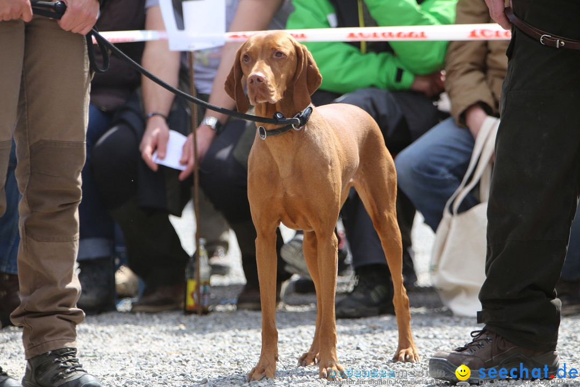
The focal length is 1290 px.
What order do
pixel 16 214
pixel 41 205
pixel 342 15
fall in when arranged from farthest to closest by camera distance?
1. pixel 342 15
2. pixel 16 214
3. pixel 41 205

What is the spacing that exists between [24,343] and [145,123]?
14.0 ft

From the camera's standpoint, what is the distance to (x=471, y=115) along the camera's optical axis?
8.84m

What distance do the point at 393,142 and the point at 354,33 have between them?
3.25 feet

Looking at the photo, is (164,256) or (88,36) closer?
(88,36)

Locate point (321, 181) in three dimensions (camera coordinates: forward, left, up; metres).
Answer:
(5.45, -0.13, 0.05)

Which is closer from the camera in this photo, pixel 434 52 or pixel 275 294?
pixel 275 294

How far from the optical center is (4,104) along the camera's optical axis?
4.75m

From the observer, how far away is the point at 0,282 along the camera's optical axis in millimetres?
8281

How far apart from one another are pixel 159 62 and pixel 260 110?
3871 millimetres

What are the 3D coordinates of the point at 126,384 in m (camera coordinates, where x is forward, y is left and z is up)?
(5.43, 0.69, -0.80)

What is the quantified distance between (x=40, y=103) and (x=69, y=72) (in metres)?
0.18

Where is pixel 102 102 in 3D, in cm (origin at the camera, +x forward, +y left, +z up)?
(947, 137, 67)

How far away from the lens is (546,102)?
5.09 m

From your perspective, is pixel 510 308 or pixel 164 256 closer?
pixel 510 308

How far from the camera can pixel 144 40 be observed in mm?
8805

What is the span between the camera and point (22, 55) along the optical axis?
4906 millimetres

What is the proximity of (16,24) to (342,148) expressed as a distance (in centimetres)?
170

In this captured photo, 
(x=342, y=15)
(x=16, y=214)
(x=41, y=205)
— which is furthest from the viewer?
(x=342, y=15)

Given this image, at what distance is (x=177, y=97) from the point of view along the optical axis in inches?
382

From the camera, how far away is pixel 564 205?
16.8 ft

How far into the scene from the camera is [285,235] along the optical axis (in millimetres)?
17328

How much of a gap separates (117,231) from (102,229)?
124 cm
